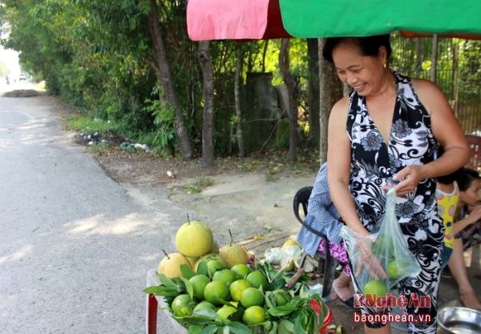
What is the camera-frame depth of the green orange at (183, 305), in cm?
166.5
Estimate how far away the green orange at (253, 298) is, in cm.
165.4
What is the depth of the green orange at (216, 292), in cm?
170.5
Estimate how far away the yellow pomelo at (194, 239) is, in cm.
210.7
